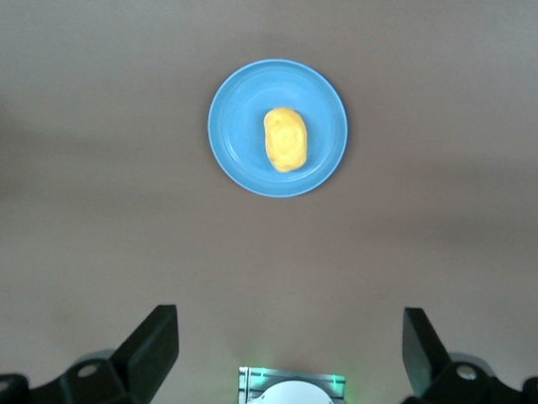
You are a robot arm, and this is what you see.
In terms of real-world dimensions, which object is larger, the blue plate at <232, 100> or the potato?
The blue plate.
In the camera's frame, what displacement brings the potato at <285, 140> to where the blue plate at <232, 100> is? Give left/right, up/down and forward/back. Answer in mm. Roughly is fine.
Left: 78 millimetres; up: 60 millimetres; forward: 26 millimetres.
